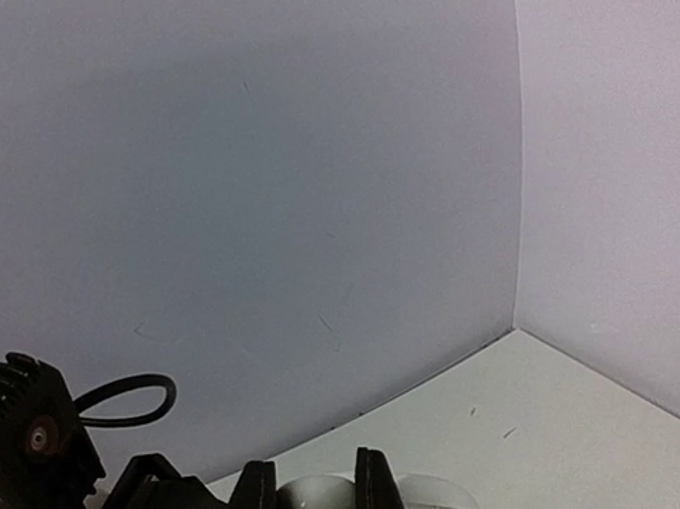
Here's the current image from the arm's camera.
farther target (the spot at (607, 384), the spot at (622, 13)): The spot at (607, 384).
the spot at (563, 280) depth (from camera): 681 mm.
the spot at (606, 222) depth estimate: 589 mm.
straight-line distance the spot at (606, 222) to the spot at (622, 13): 274 mm.
deeper of the spot at (648, 412) and the spot at (539, 325): The spot at (539, 325).
sensor-to-spot at (469, 149) distance: 617 mm.
